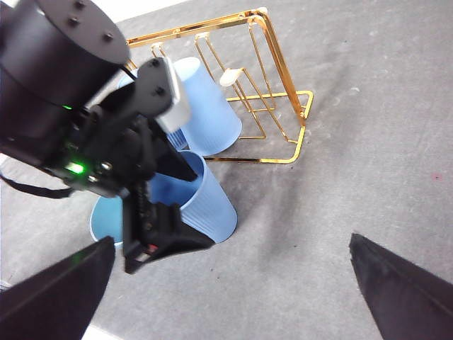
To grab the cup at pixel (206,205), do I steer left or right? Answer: left
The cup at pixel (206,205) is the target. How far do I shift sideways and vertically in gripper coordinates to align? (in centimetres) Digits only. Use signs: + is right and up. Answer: (-2.8, -8.5)
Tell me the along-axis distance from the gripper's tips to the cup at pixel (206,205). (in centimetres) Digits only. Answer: 19.3
